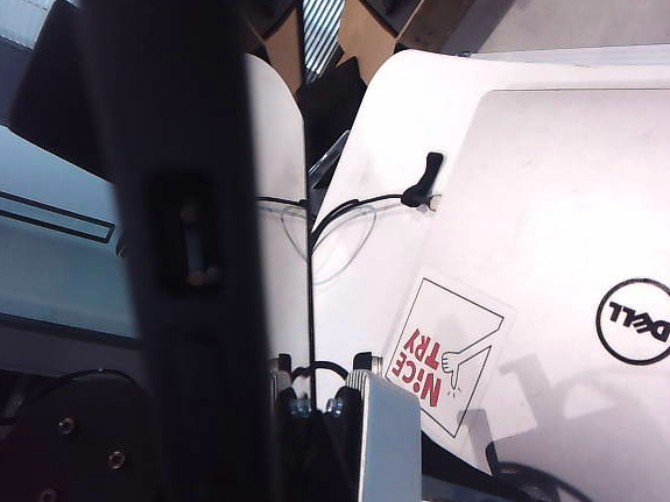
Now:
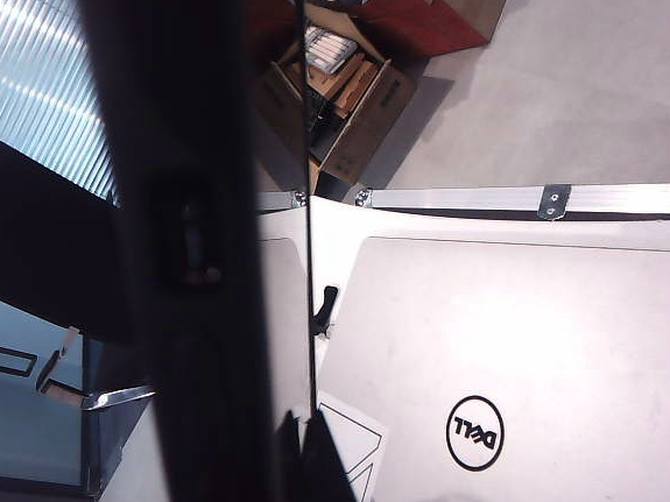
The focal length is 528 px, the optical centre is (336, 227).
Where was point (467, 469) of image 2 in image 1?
[626, 362]
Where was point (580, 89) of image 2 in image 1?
out of view
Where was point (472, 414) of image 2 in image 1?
[636, 299]
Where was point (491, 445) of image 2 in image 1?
[662, 337]
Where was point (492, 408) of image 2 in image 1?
[667, 293]
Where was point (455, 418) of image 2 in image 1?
[610, 303]
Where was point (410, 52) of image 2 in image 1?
out of view
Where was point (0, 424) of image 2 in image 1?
[85, 284]
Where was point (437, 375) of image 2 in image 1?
[586, 253]
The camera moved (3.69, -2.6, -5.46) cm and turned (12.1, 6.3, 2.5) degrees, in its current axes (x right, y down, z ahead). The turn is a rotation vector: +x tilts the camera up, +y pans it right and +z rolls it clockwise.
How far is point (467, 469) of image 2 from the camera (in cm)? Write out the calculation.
Same point in image 1: (626, 362)
Lens distortion: small
With the camera's turn undone = (626, 362) rotated by (-12.1, -6.3, -2.5) degrees = (581, 466)
Disparity in x = 581 - 467 = 114 px
Pixels from centre = 581 - 336 = 245 px
Depth = (focal length × move right - pixels from centre × move ahead) / disparity = (528 × 3.69 - 245 × (-5.46)) / 114 = (1948.32 - (-1337.7)) / 114 = 3286.02 / 114 = 28.8 cm
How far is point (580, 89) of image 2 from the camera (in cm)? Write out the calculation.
Same point in image 1: out of view, so can't triangulate
Estimated depth ≈ 121.6 cm
